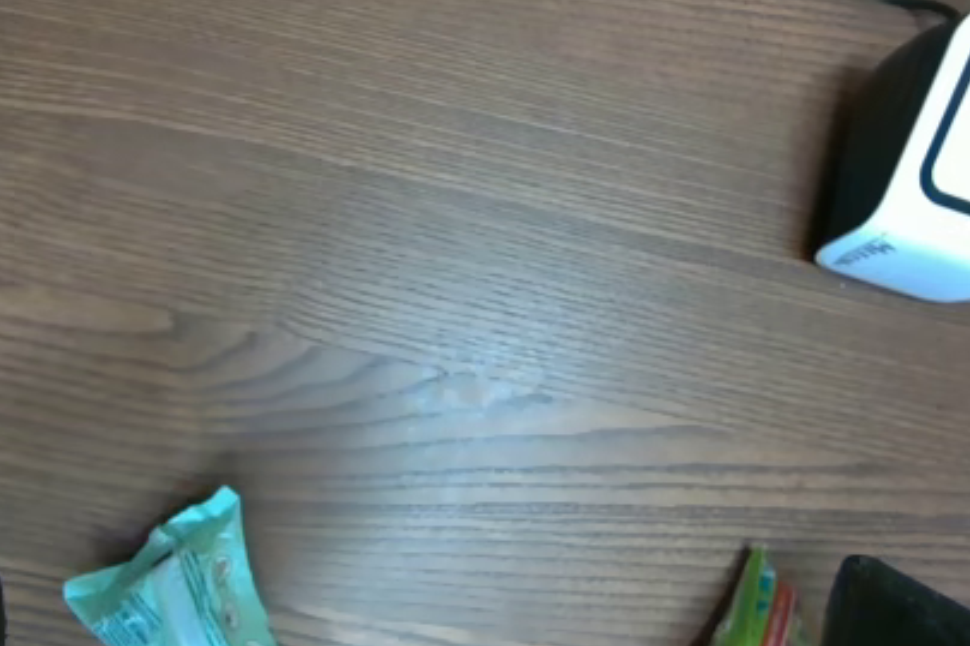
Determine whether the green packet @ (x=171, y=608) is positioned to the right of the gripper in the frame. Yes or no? No
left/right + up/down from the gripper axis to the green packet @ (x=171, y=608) Left: 92 mm; down: 168 mm
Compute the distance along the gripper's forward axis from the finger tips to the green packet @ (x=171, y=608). ~159 mm
